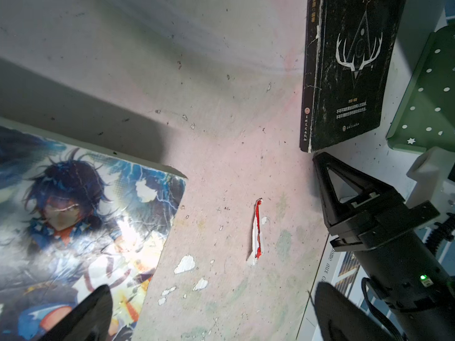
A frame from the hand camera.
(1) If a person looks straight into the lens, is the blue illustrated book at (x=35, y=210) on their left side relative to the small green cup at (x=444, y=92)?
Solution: no
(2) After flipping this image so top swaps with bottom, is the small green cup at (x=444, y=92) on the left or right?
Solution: right
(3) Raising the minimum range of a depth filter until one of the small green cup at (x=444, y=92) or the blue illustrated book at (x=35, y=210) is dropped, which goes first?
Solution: the blue illustrated book
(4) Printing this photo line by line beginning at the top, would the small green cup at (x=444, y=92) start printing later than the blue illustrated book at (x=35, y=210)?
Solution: no
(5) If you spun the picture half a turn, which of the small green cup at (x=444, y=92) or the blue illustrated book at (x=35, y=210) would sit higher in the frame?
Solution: the blue illustrated book
